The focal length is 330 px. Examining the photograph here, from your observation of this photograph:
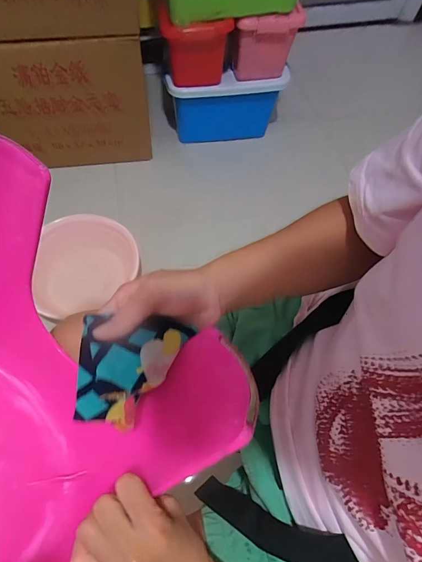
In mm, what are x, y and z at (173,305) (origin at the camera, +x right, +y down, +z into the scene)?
(-33, 19, 266)

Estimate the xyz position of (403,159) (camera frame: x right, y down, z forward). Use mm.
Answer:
(149, -96, 283)

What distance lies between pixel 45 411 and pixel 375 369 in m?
0.37

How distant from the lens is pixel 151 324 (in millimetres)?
276

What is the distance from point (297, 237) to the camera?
335mm

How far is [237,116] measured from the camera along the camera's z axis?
3.974 feet

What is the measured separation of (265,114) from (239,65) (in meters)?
0.22

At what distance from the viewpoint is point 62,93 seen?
948mm

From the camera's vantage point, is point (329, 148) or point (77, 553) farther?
point (329, 148)

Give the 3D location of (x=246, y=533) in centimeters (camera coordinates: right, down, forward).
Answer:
(3.2, 24.7, 32.5)

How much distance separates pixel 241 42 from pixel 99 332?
1047 mm

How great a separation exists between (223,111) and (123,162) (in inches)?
15.70

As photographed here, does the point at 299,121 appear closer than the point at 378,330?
No

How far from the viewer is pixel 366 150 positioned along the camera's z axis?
72.07 inches

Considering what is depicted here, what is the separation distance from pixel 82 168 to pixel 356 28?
1.48 m

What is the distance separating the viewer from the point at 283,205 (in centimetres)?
190.6

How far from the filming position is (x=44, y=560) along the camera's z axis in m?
0.31

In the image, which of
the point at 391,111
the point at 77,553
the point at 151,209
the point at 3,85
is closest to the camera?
the point at 77,553

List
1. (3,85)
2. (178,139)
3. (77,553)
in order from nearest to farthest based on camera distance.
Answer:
1. (77,553)
2. (3,85)
3. (178,139)

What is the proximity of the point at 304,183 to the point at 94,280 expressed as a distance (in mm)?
1324

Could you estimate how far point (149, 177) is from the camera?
1.36 metres

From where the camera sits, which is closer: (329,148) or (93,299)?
(93,299)

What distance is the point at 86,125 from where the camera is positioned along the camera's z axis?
1.05 meters
